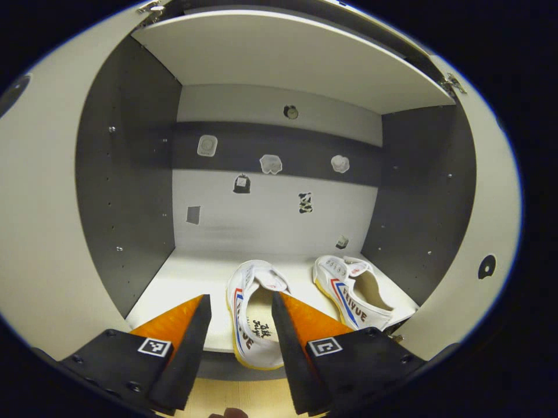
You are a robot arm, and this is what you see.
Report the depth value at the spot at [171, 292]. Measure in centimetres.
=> 24.3 centimetres from the camera.
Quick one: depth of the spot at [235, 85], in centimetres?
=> 29.6 centimetres, roughly.
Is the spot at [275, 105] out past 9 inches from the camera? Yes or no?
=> Yes
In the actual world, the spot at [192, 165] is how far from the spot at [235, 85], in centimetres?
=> About 21.9 centimetres, straight-line.
